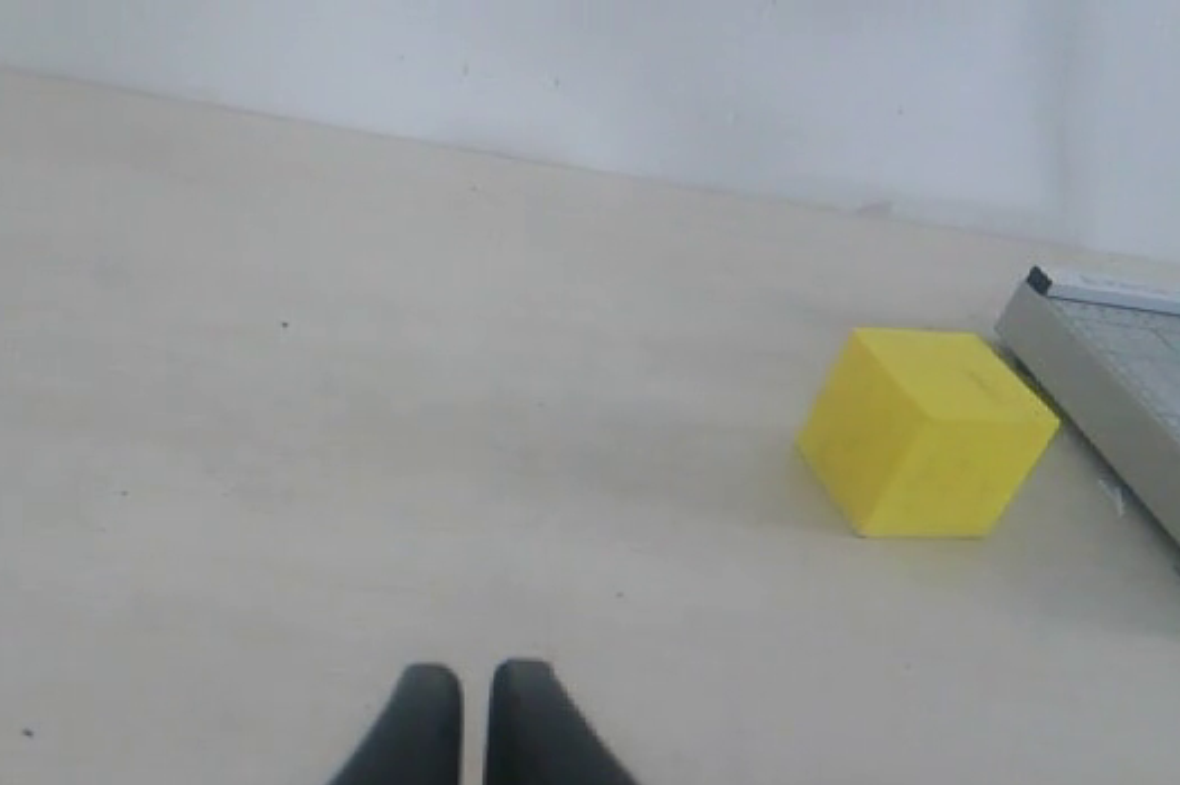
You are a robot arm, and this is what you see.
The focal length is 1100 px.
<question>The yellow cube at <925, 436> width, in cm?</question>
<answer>8.4 cm</answer>
